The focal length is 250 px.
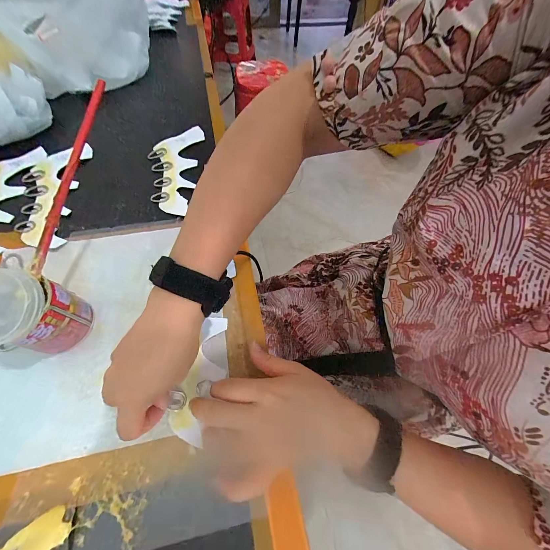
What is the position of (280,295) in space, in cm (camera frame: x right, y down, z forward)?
(1.0, 3.6, 44.7)

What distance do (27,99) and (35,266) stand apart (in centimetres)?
41.6

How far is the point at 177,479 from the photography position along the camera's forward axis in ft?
0.76

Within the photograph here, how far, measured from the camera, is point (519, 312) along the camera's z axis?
16.5 centimetres

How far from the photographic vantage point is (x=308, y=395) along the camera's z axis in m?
0.21

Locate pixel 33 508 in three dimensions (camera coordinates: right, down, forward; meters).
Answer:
(-0.208, 0.201, 0.218)

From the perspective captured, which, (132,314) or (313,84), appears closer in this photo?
(313,84)

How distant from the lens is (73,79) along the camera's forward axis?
512 millimetres

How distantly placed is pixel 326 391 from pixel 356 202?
1.35m

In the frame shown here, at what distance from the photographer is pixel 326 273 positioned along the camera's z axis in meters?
0.46

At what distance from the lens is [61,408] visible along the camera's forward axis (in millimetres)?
256

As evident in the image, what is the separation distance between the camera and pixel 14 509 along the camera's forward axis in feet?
0.72

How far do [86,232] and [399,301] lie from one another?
1.370 ft

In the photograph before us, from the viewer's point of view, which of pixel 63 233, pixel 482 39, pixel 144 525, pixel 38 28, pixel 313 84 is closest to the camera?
pixel 482 39

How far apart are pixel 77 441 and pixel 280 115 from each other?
13.78 inches

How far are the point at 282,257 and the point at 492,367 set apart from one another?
1.20 meters

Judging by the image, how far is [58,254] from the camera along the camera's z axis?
0.34m

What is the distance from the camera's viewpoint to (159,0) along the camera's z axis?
85.5 centimetres

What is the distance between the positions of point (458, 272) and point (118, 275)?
369mm

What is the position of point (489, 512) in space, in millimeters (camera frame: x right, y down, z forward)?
(172, 190, 204)

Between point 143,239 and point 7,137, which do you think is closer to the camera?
point 143,239

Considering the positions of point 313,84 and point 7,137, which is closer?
point 313,84

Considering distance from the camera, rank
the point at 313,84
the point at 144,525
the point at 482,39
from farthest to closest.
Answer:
the point at 144,525 > the point at 313,84 > the point at 482,39
